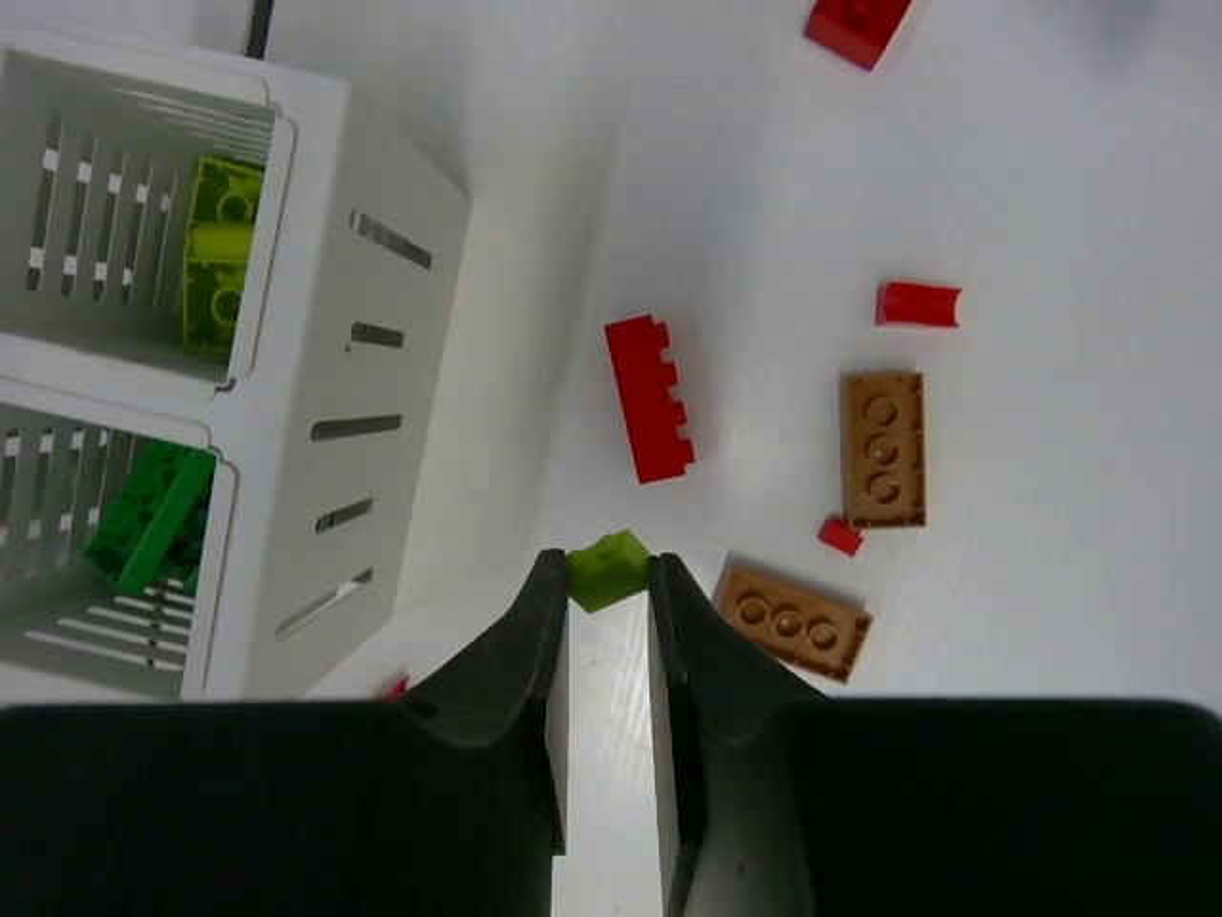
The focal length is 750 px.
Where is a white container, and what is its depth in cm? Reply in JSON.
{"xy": [312, 419], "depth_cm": 21.4}
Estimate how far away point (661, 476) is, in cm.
29.4
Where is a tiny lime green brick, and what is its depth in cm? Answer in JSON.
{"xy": [608, 572], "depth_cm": 14.5}
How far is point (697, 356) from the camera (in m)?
0.318
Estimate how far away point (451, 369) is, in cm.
32.5
